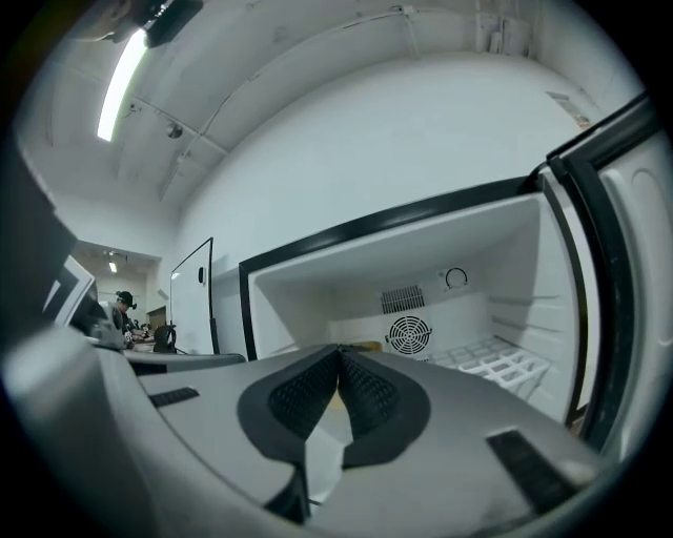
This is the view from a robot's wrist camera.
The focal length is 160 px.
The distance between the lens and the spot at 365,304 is 337 millimeters.
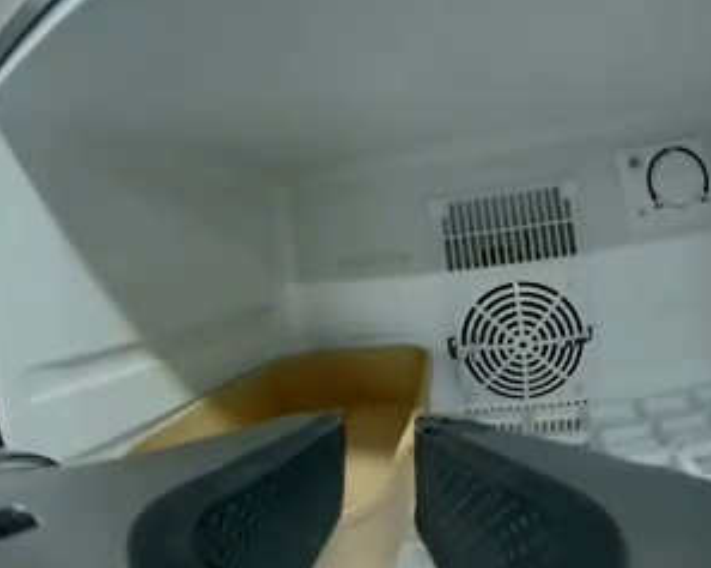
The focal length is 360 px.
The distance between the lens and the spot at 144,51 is 91 millimeters.
